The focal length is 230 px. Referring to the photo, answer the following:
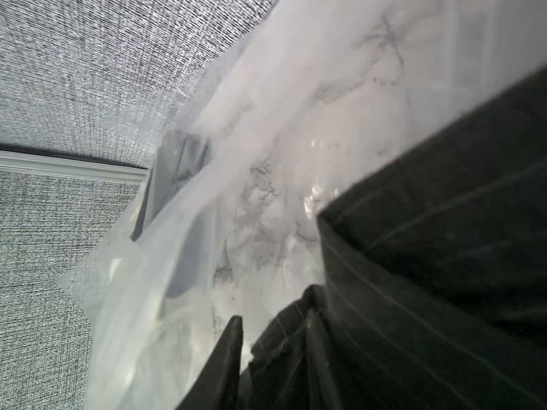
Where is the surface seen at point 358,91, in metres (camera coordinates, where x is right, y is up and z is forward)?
(0.053, 0.066, 0.141)

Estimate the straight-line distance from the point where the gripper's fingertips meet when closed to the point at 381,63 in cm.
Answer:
14.2

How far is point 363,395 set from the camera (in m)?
0.06

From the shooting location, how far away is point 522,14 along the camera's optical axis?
0.09 metres

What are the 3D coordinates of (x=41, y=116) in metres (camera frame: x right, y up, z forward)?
(-0.432, 0.153, 0.424)

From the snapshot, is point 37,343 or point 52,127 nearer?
point 52,127

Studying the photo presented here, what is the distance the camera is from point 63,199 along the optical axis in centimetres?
59.7

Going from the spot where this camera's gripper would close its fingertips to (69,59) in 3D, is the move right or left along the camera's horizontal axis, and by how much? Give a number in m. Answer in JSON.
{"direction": "left", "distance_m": 0.272}

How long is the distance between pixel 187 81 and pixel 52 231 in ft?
1.77

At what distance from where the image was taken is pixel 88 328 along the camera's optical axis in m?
0.60

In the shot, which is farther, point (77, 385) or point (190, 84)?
point (77, 385)

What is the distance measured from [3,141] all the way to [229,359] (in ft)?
2.45

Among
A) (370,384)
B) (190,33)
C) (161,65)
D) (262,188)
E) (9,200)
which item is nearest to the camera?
(370,384)

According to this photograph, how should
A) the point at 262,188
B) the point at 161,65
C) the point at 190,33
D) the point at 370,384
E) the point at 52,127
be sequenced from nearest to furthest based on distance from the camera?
the point at 370,384
the point at 262,188
the point at 190,33
the point at 161,65
the point at 52,127

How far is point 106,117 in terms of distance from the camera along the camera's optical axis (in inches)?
17.18

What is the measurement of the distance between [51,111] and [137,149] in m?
0.19

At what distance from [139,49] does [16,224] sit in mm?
554

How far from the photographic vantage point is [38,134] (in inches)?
19.41

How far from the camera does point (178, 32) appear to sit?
0.880 ft

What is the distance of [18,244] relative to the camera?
54.4cm

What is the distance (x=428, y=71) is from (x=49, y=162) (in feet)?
2.56

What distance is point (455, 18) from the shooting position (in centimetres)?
10.1

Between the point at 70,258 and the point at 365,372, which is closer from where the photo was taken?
the point at 365,372

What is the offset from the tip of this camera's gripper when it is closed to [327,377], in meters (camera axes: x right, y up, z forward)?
(0.015, 0.001, -0.027)

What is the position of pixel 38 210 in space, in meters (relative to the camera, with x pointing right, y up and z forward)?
(-0.581, -0.012, 0.568)

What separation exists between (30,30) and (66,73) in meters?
0.07

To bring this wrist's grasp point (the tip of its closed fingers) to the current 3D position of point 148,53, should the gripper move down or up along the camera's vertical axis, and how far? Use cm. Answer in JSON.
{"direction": "up", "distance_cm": 23.3}
